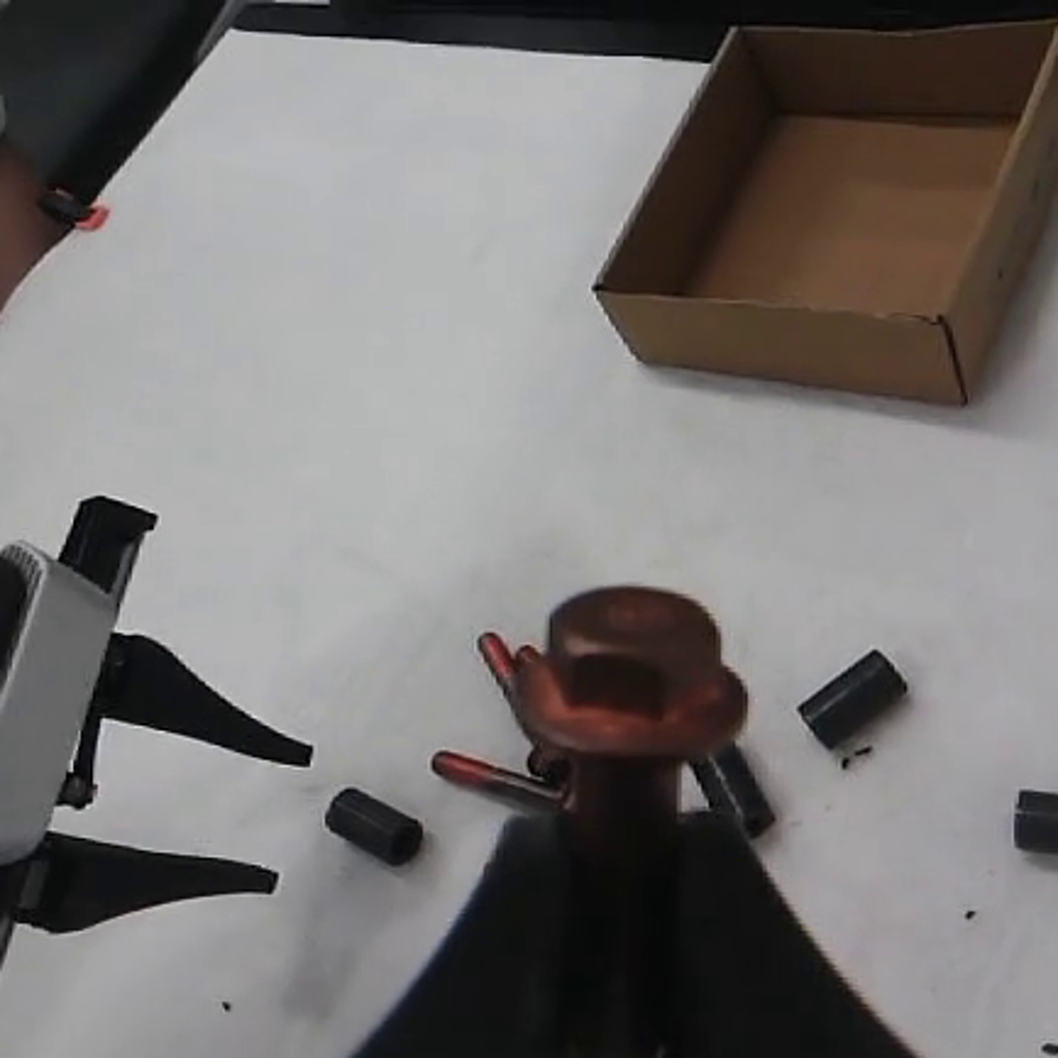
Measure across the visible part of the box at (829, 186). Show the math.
Actual span ≈ 15.9 cm
Edge pixels: (660, 163), (1045, 217)
Span in the image = √((1045 - 660)² + (217 - 163)²) = 389 px
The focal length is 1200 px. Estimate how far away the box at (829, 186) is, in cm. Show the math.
Distance from the camera = focal length × actual span / span in the image = 1200 × 15.9 / 389 = 49.0 cm
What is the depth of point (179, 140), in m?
0.785
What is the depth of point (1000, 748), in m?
0.390
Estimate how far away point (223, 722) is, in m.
0.365
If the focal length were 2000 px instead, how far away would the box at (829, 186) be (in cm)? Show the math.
Distance from the camera = focal length × actual span / span in the image = 2000 × 15.9 / 389 = 81.7 cm
